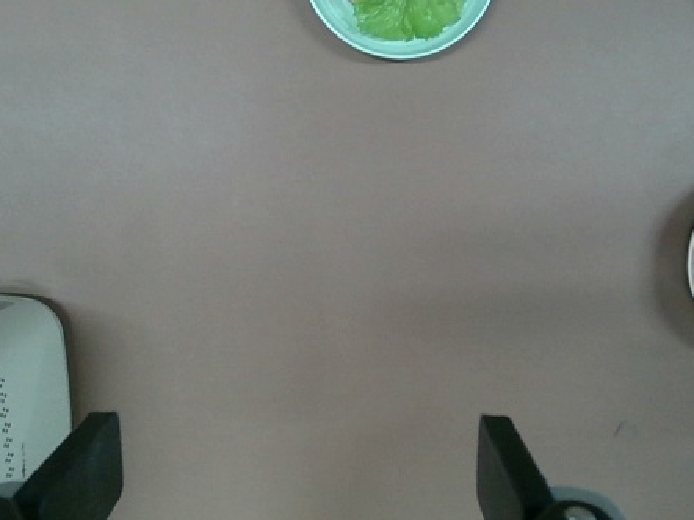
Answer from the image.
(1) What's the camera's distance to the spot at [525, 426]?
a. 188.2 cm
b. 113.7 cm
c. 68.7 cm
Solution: c.
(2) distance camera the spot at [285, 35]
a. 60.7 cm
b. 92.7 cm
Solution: a.
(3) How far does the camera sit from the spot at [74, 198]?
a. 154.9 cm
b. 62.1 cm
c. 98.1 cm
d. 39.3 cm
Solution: b.
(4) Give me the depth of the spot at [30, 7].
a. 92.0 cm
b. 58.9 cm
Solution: b.
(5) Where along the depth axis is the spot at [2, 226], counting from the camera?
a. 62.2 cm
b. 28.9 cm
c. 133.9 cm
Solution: a.
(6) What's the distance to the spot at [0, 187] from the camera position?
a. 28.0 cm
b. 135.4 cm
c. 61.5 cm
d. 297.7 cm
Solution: c.
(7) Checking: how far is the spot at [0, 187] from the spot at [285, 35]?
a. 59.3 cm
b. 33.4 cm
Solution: b.
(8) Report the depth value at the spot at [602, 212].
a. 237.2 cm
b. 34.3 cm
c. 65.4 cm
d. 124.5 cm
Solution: c.
